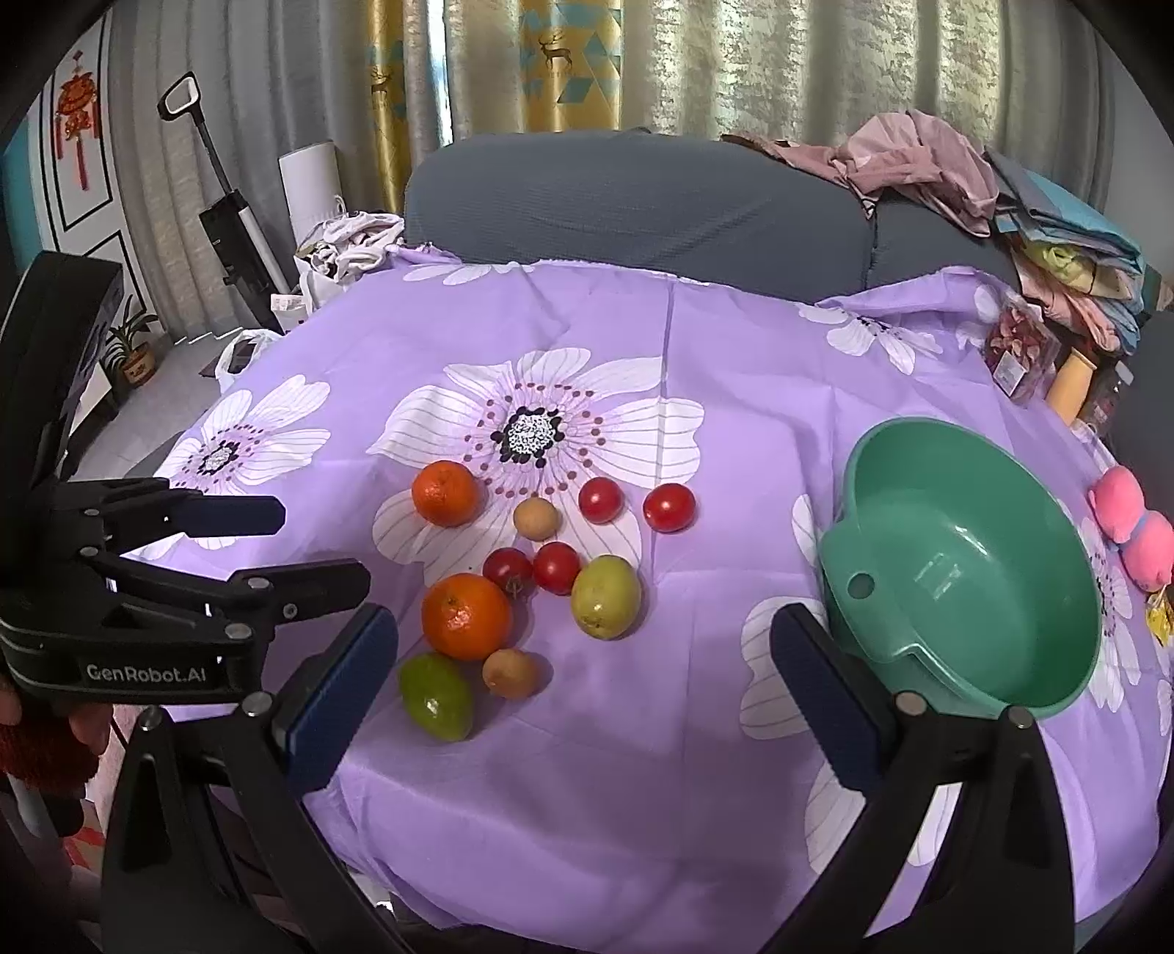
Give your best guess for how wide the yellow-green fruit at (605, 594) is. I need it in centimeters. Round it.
4
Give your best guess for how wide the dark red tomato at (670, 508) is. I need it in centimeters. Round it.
3
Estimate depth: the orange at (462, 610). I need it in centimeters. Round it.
20
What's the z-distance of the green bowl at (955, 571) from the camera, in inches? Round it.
9
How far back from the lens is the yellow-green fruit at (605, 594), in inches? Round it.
8
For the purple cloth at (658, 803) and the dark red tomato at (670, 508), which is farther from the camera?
dark red tomato
